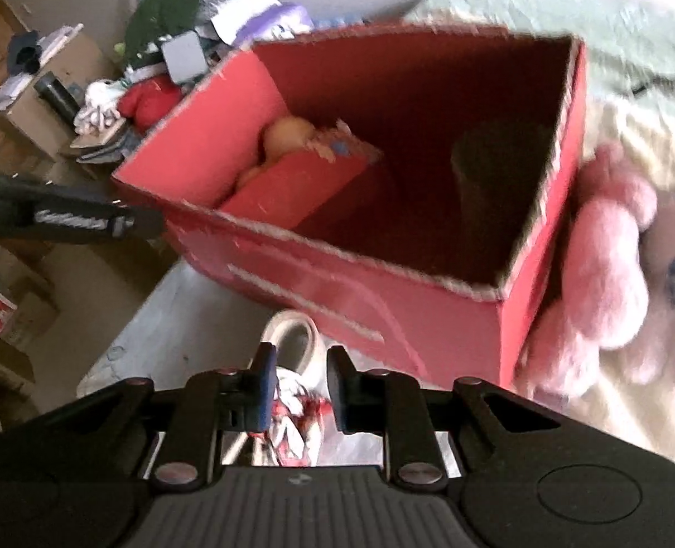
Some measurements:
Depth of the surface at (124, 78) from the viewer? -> 660mm
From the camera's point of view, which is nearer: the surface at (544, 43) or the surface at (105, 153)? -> the surface at (544, 43)
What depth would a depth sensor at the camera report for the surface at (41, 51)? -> 796mm
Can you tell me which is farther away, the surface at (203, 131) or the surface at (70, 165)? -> the surface at (70, 165)
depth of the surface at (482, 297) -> 125mm
